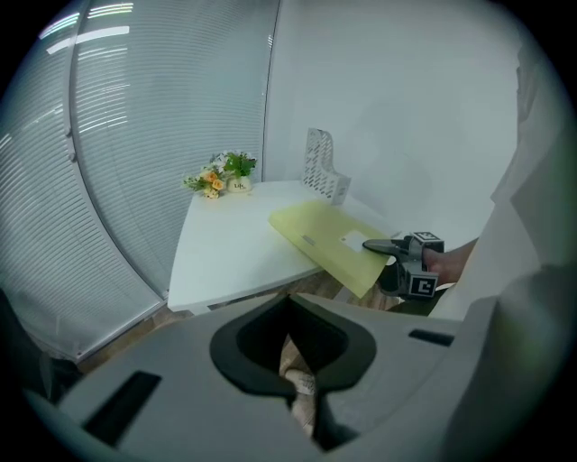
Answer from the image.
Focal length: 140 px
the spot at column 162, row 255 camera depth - 26.7 in
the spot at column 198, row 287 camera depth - 9.3 in
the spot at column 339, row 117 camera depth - 30.3 in
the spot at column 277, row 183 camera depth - 29.2 in
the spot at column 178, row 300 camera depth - 8.0 in
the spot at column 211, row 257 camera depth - 11.8 in
